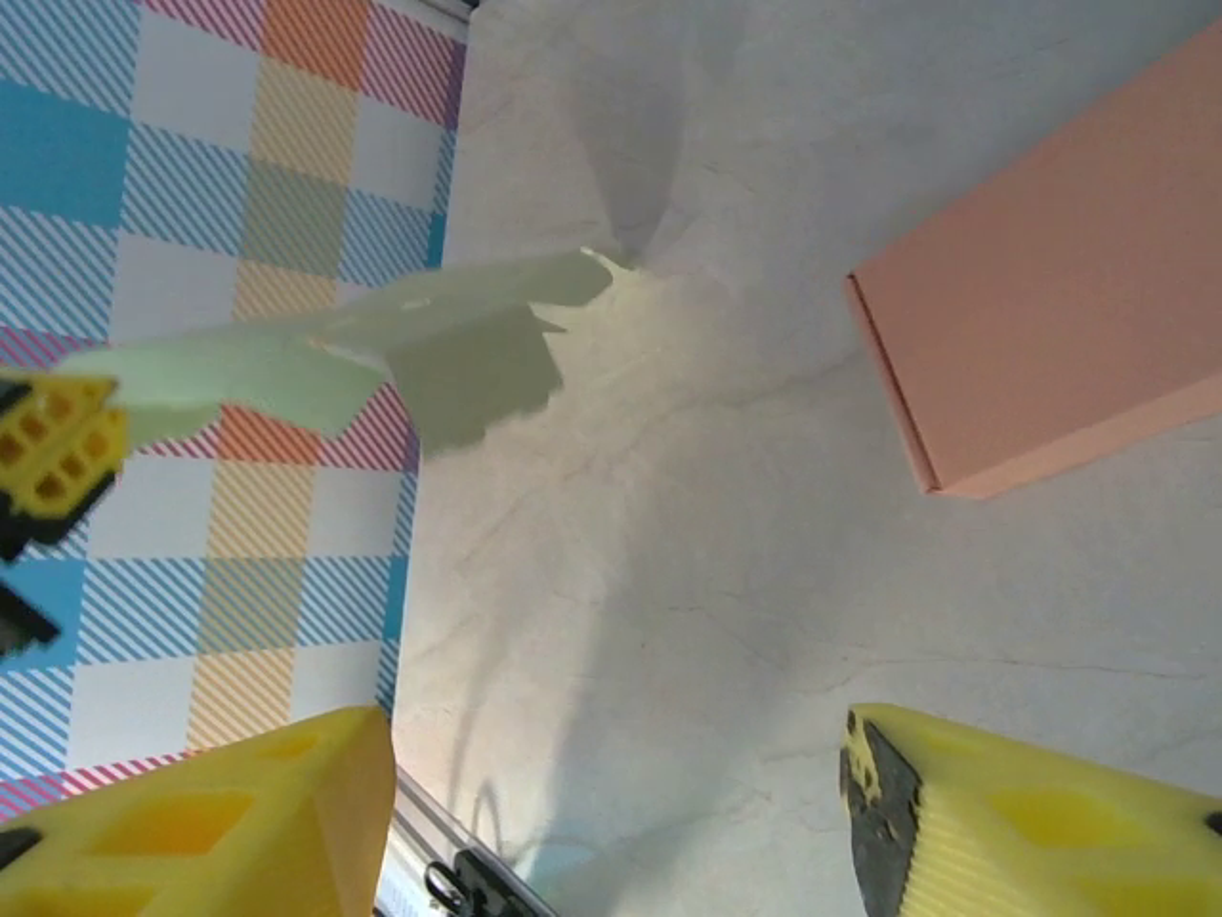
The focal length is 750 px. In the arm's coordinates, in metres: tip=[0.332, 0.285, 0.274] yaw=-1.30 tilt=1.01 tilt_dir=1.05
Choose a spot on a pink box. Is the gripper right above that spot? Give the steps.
Pink box: pixel (1041, 325)
Where the gripper would land: (1163, 643)
Offset right in the picture ≈ -0.012 m
Offset up in the picture ≈ 0.111 m
Picture right, in the arm's axes = (cos(yaw), sin(yaw)) = (cos(-1.30), sin(-1.30)) = (0.267, -0.964)
Picture up, in the arm's axes = (-sin(yaw), cos(yaw)) = (0.964, 0.267)
Move = offset right × picture right + offset up × picture up = -0.012 × (0.267, -0.964) + 0.111 × (0.964, 0.267) = (0.104, 0.041) m
Target = tip + move = (0.332, 0.285) + (0.104, 0.041) = (0.436, 0.326) m
Distance to move = √(0.104² + 0.041²) = 0.112 m
Lined up (within 0.02 m)? 0.112 ≥ 0.02, so no
